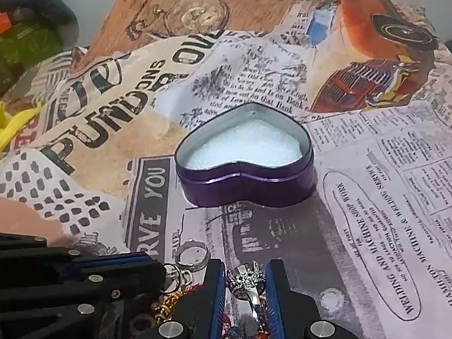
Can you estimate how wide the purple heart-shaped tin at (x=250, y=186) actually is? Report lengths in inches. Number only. 4.0
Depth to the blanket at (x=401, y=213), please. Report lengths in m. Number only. 0.191
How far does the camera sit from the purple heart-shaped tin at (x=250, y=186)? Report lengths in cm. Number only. 21.2
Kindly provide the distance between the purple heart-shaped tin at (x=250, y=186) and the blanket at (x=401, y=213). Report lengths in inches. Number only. 4.2
